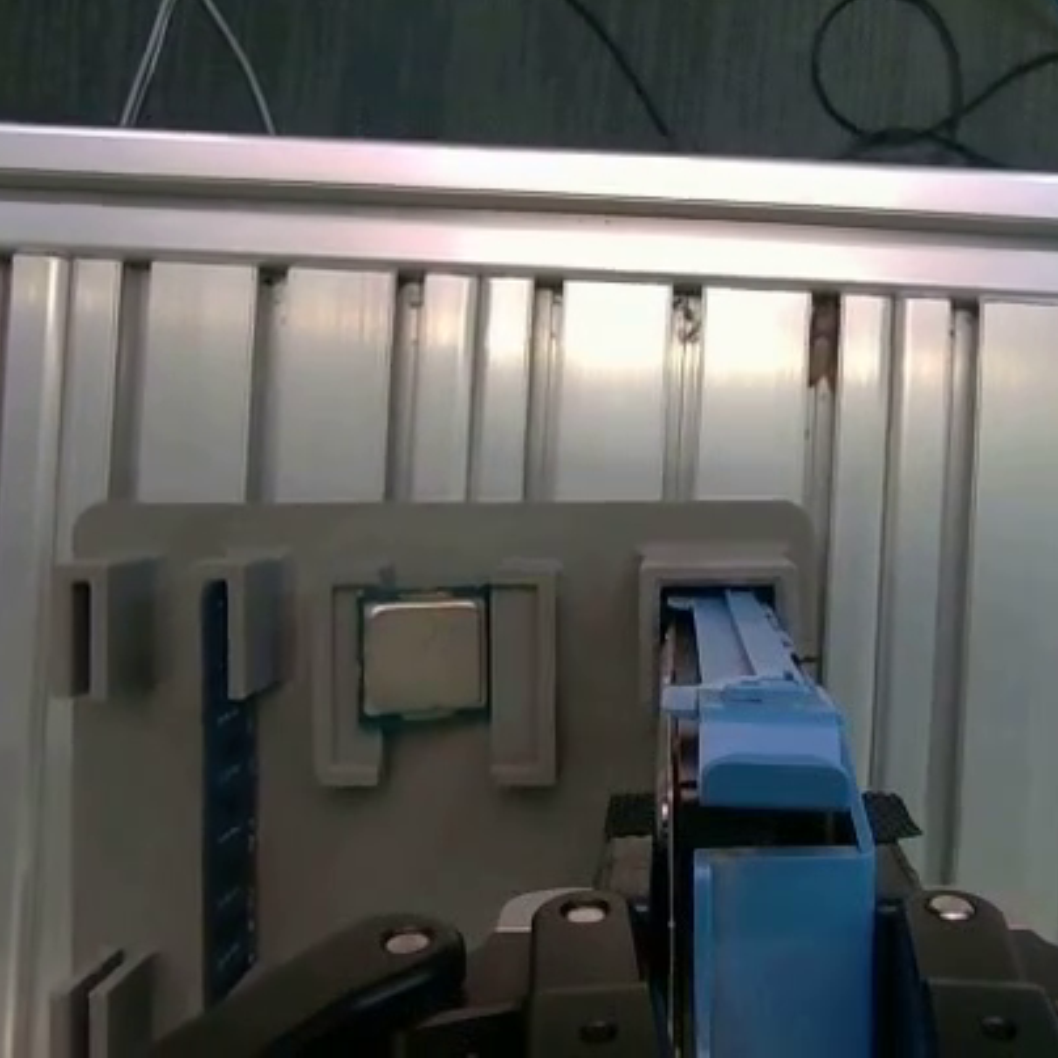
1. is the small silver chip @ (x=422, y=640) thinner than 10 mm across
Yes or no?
no
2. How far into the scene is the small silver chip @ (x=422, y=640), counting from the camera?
roughly 27.8 cm
